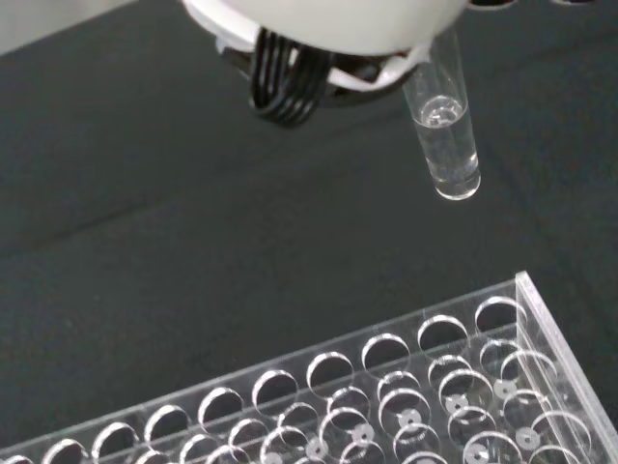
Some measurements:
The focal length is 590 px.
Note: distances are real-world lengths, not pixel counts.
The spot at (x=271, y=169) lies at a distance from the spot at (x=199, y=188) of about 2.3 inches.
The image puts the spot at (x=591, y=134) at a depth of 14.9 inches.
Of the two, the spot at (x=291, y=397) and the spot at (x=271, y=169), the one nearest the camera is the spot at (x=291, y=397).
